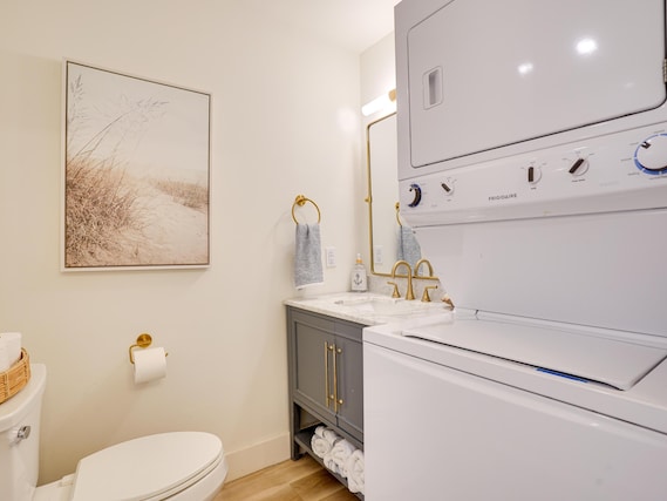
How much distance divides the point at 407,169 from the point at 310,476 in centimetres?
168

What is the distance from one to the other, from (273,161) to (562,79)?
150cm

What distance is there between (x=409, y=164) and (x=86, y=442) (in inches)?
69.5

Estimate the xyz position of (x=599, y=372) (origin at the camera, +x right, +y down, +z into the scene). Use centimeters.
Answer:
(53, 24, 70)

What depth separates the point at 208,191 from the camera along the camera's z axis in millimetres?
1785

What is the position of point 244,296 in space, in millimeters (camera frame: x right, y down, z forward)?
(-485, 250, 1928)

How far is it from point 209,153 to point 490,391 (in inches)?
63.7

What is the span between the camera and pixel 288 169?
6.88ft

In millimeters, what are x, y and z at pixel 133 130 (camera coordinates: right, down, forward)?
(-903, -539, 1597)

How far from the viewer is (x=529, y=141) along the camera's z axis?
0.91m

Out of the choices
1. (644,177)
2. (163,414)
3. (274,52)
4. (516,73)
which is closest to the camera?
(644,177)

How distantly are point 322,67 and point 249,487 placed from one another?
2.45 m

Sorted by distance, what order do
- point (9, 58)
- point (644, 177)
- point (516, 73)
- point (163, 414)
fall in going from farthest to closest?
point (163, 414), point (9, 58), point (516, 73), point (644, 177)

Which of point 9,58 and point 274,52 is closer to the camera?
point 9,58

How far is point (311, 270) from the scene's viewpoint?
2038 mm

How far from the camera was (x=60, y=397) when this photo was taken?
1471mm

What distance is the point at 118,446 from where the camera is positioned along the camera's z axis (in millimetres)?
1359

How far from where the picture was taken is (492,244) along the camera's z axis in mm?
1109

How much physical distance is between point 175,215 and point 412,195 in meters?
1.14

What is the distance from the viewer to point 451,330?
107cm

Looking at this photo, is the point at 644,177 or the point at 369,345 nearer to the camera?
the point at 644,177

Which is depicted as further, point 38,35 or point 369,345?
point 38,35

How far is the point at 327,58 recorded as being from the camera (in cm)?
227
